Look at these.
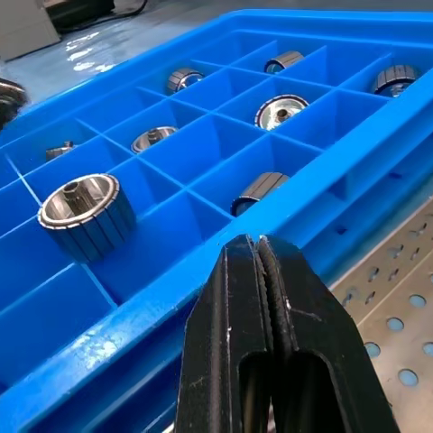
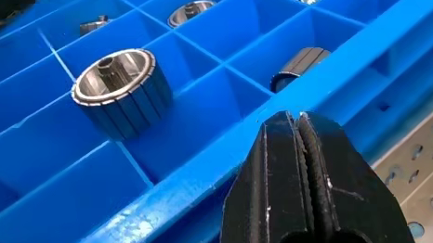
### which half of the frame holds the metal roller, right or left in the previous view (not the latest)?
left

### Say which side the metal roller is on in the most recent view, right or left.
left

